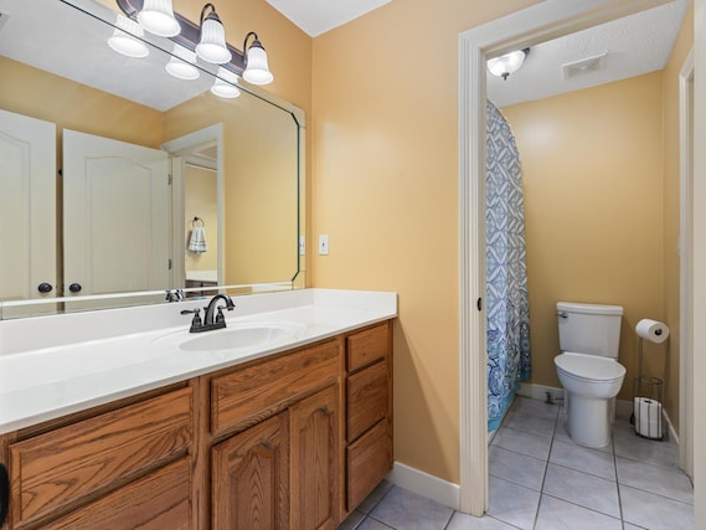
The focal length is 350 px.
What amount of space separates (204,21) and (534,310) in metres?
2.74

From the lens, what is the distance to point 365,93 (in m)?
1.80

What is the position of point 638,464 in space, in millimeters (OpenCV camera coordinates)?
(1483, 1039, 1857)

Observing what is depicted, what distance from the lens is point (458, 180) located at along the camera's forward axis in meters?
1.52

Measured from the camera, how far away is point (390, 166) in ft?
5.62

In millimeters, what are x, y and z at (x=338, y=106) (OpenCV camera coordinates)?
(-81, -852, 1899)

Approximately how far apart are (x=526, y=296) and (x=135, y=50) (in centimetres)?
270

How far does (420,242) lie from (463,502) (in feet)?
3.73

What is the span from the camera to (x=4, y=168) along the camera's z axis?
97 cm

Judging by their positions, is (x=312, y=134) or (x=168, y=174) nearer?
(x=168, y=174)

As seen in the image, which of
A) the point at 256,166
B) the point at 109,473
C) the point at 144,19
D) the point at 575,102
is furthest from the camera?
the point at 575,102

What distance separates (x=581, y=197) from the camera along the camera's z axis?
255cm

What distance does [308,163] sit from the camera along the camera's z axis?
6.48 ft

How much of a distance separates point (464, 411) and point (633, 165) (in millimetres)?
2087

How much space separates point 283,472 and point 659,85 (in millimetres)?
3087

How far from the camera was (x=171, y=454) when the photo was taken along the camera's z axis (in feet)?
2.69

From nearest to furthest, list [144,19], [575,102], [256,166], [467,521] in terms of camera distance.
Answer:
[144,19] < [467,521] < [256,166] < [575,102]

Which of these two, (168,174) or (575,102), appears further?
(575,102)

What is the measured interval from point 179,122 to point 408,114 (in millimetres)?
998

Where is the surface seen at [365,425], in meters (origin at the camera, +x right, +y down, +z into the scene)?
(0.05, 0.67, 1.49)

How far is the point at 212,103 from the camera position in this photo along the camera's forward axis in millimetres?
1528

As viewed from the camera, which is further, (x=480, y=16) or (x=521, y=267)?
(x=521, y=267)

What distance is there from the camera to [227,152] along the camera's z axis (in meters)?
1.62
